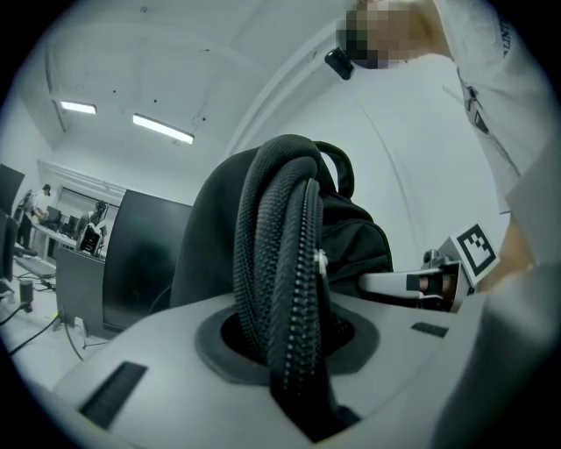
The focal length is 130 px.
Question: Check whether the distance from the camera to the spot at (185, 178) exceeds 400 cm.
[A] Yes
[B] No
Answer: B

